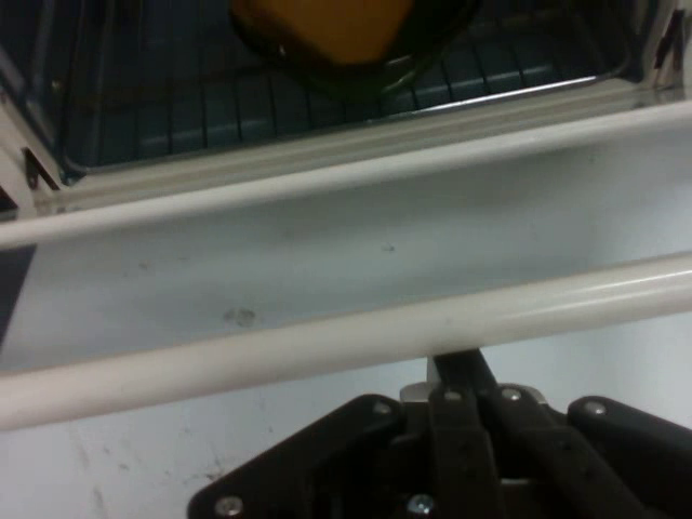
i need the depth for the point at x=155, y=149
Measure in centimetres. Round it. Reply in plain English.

The estimated depth of the point at x=155, y=149 from the camera is 45 centimetres.

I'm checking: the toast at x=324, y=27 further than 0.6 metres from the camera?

no

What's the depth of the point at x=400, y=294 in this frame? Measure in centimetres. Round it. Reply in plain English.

In camera coordinates, the point at x=400, y=294 has a depth of 42 centimetres.

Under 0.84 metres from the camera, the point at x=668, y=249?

yes

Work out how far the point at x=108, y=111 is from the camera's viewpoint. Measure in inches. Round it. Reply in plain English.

The distance between the lens and the point at x=108, y=111 is 19 inches.

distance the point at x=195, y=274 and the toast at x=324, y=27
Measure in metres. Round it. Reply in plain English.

In the real scene, the point at x=195, y=274 and the toast at x=324, y=27 are separated by 0.18 metres, point to point.

